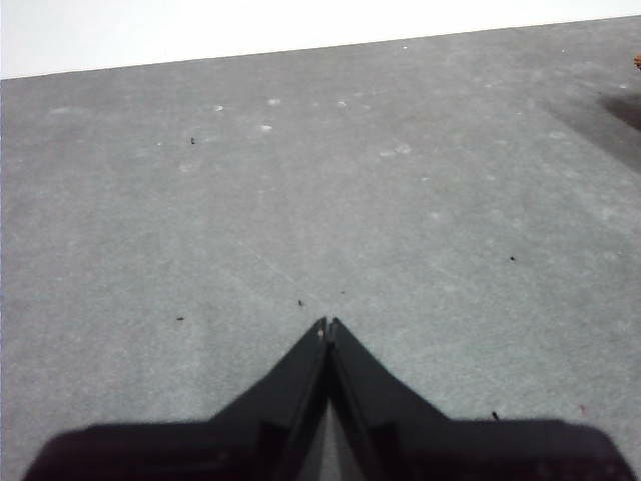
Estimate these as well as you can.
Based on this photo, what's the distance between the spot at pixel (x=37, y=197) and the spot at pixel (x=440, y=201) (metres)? 0.337 meters
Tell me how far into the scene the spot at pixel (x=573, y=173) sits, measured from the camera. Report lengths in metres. 0.392 meters
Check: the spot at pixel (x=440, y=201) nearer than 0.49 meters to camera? yes
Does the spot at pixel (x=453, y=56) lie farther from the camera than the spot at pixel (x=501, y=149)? yes
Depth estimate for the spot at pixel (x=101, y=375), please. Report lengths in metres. 0.245 meters
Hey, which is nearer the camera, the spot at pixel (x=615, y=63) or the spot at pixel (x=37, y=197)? the spot at pixel (x=37, y=197)
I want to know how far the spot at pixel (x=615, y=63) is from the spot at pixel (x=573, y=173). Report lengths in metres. 0.326 meters
